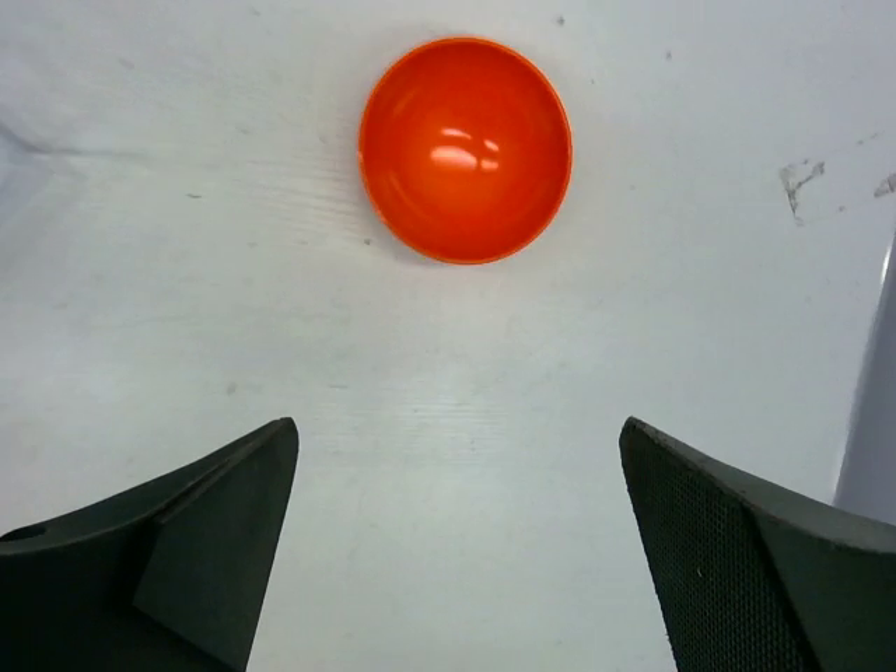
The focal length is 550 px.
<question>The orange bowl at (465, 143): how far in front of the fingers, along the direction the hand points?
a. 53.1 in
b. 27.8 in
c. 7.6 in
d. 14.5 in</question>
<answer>c</answer>
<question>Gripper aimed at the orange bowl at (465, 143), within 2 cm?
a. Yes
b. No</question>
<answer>b</answer>
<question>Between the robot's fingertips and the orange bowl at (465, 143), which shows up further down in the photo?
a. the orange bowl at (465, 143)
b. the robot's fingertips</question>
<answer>b</answer>
